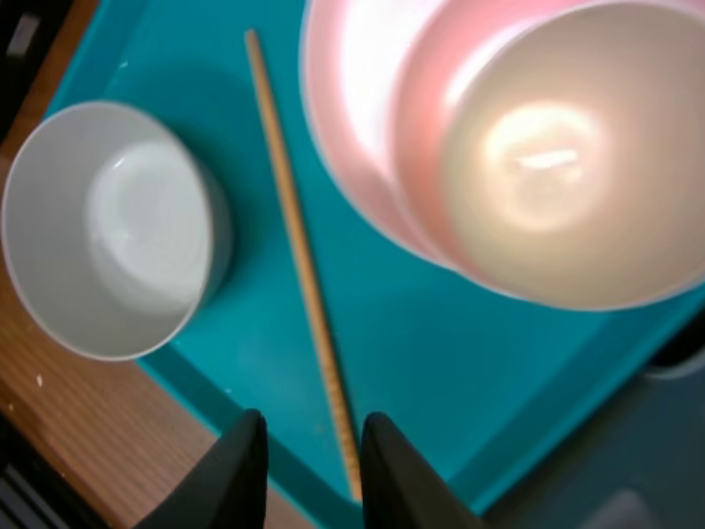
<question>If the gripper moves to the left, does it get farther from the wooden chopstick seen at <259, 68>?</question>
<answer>no</answer>
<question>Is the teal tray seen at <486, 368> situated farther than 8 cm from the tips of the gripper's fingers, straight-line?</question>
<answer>yes</answer>
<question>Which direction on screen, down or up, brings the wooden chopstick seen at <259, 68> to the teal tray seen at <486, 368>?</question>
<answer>down</answer>
